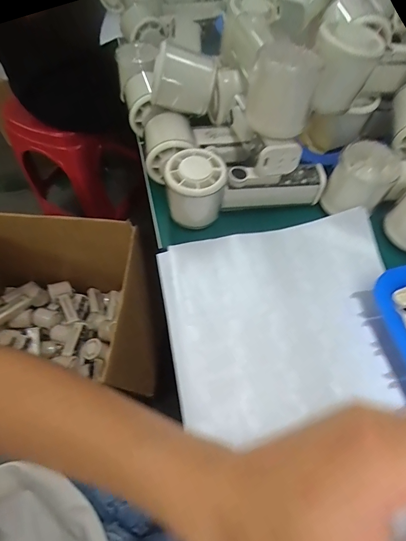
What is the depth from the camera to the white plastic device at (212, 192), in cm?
33.8
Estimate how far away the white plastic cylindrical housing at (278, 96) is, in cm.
29.6
